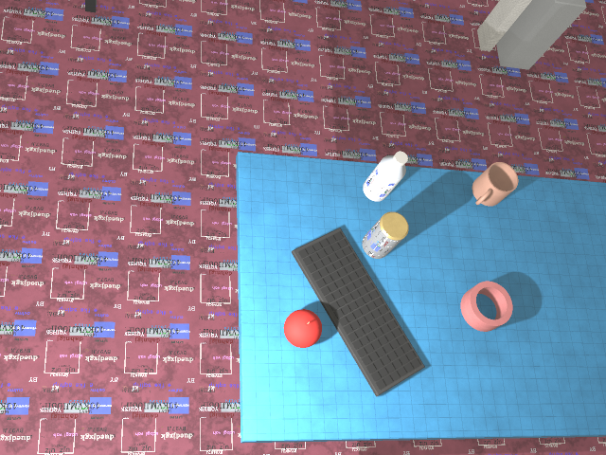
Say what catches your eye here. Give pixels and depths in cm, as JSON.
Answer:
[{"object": "can", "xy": [385, 235], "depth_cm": 160.9}, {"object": "keyboard", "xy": [358, 311], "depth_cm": 163.7}]

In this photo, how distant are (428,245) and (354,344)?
31.8 centimetres

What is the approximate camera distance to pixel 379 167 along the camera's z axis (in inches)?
66.27

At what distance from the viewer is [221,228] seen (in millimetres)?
2537

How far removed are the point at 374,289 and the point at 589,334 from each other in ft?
1.785

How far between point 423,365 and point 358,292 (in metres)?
0.209

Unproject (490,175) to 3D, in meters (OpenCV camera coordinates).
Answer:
(0.462, -0.127, 1.875)

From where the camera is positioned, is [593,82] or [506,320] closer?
[506,320]

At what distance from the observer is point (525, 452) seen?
2517mm

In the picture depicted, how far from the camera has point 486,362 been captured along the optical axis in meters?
1.690

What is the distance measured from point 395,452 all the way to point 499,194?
1007 mm

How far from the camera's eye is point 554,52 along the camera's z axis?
3.266m

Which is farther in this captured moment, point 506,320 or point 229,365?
point 229,365

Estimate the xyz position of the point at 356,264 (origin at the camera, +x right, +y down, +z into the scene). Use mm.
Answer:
(118, 83, 1679)

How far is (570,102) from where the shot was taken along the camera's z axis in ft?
10.425

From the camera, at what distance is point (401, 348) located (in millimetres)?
1630

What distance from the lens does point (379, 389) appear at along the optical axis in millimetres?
1584

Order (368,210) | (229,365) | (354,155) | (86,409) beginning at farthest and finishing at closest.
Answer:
(354,155)
(229,365)
(86,409)
(368,210)
